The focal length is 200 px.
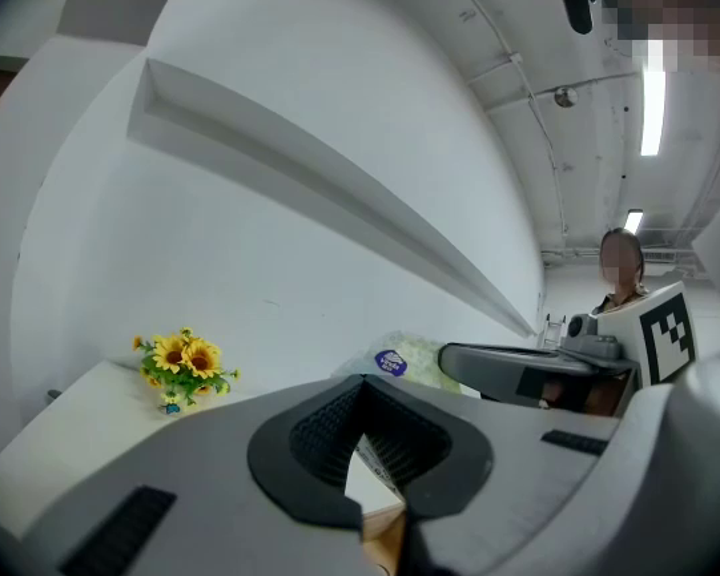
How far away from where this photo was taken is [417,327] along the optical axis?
3.021 ft

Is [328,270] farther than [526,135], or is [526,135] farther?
[526,135]

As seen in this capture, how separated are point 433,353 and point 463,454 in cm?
10.6

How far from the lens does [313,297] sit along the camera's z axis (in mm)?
610

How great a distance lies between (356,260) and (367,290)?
12.3cm

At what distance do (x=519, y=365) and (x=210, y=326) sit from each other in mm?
593

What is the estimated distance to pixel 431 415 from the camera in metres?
0.065

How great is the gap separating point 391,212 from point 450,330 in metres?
0.800

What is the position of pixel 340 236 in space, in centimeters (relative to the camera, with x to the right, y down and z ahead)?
(-6.6, -17.1, 64.6)

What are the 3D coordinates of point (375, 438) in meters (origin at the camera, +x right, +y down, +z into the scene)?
(0.008, 0.077, 0.089)

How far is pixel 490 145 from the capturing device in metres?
1.227

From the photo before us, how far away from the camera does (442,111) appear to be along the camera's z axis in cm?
77.2

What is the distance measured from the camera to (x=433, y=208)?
2.298ft

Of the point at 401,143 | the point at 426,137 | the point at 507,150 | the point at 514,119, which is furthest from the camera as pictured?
the point at 507,150

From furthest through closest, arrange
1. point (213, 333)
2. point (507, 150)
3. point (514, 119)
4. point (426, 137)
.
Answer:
point (507, 150)
point (514, 119)
point (426, 137)
point (213, 333)

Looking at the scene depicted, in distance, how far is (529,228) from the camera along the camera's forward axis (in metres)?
2.141

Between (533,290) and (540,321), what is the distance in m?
1.744

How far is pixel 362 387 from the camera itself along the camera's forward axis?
0.329 feet

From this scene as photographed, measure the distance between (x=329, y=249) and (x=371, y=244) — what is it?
176 millimetres

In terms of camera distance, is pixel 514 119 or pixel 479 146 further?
pixel 514 119

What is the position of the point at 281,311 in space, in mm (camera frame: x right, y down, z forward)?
(-225, 70, 555)

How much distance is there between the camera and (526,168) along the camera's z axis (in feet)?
5.538
